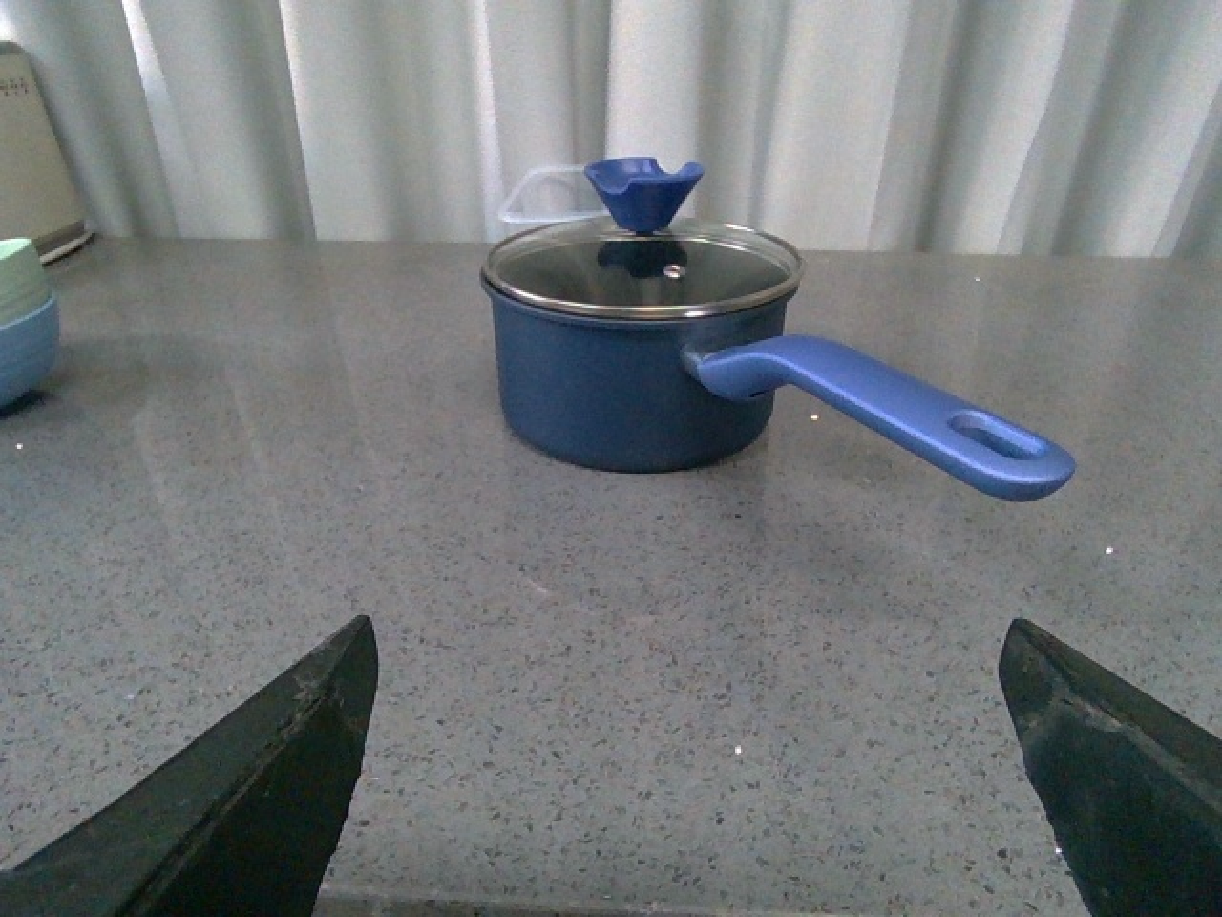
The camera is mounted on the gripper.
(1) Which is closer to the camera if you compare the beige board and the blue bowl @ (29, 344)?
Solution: the blue bowl
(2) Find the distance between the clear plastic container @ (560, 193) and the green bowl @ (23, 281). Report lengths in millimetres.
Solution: 460 mm
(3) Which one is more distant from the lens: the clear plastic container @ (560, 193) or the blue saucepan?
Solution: the clear plastic container
